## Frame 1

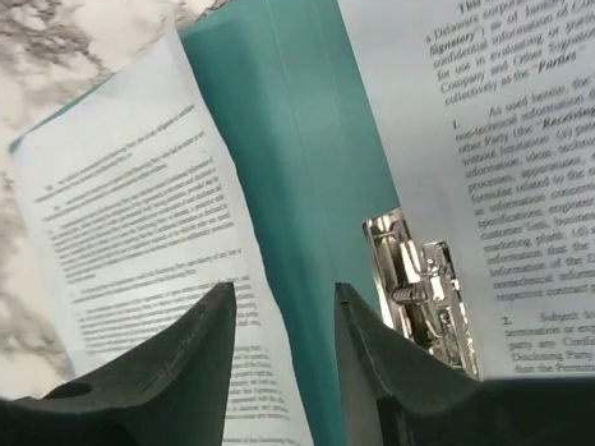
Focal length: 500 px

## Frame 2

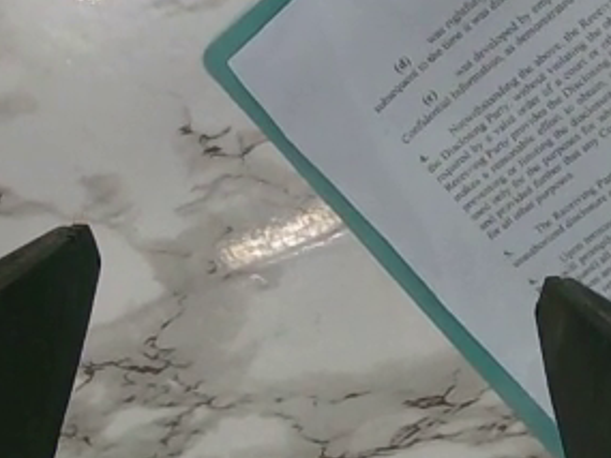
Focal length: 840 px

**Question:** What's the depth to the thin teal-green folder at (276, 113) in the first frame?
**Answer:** About 8.5 in.

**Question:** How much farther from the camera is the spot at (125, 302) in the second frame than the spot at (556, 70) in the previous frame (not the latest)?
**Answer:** 5.0 in.

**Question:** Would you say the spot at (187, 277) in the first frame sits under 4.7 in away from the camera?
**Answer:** No.

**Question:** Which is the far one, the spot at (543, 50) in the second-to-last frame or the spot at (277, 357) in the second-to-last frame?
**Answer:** The spot at (277, 357) in the second-to-last frame.

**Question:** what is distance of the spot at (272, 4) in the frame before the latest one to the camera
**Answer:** About 8.2 in.

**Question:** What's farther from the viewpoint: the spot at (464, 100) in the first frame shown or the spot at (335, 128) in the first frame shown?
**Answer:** The spot at (335, 128) in the first frame shown.

